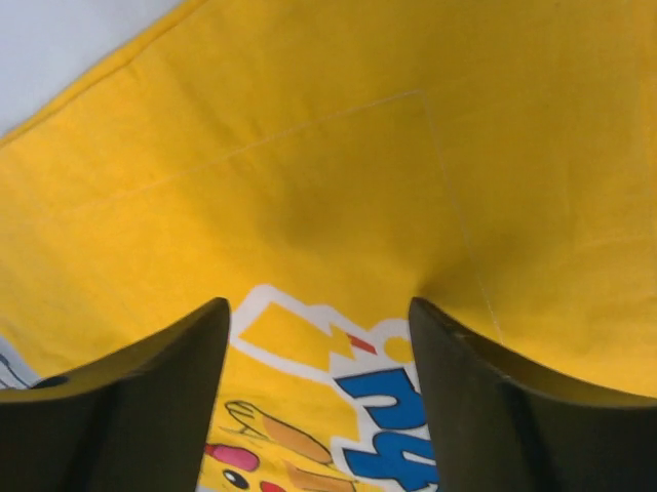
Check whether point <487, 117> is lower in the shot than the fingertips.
no
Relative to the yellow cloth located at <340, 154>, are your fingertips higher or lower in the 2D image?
lower
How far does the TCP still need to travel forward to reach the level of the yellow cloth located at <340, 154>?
0.024 m
